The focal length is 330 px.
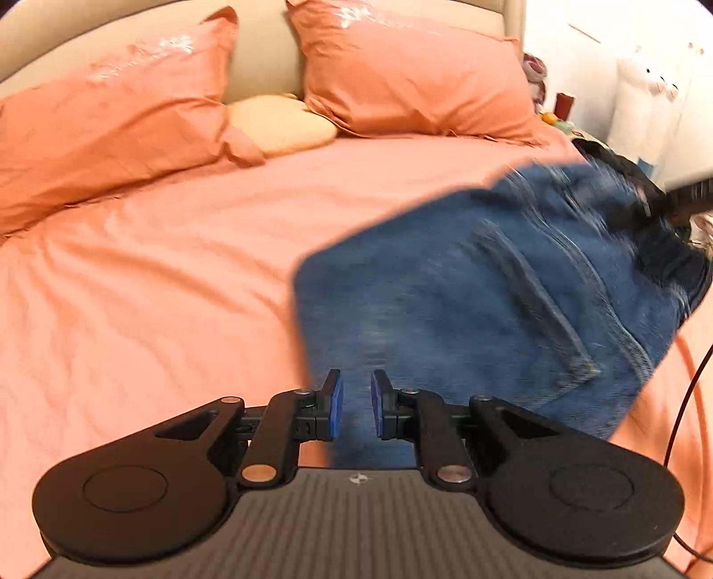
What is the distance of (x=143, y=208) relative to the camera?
468mm

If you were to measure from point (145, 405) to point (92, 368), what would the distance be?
93 millimetres

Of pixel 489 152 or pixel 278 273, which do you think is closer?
pixel 278 273

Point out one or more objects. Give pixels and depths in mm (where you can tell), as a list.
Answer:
- yellow cushion [280, 122]: 606 mm
- black cable [680, 416]
- folded blue jeans [481, 293]
- orange bedsheet [156, 290]: 349 mm

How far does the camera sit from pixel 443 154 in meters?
0.634

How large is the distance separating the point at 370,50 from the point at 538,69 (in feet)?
2.954

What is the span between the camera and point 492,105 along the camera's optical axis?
70.6 cm

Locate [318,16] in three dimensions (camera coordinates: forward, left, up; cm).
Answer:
(57.7, 9.3, 67.4)

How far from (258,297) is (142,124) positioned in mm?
453

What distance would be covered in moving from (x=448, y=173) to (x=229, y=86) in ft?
1.896

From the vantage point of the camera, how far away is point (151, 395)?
0.263 m

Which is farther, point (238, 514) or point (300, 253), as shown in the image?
point (300, 253)

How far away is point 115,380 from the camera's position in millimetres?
268

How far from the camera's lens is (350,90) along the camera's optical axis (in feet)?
2.062

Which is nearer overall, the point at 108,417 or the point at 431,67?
the point at 108,417

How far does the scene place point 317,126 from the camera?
24.53 inches

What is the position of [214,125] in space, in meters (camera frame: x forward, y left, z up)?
(0.529, 0.273, 0.331)

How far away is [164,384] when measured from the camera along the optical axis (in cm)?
27.2
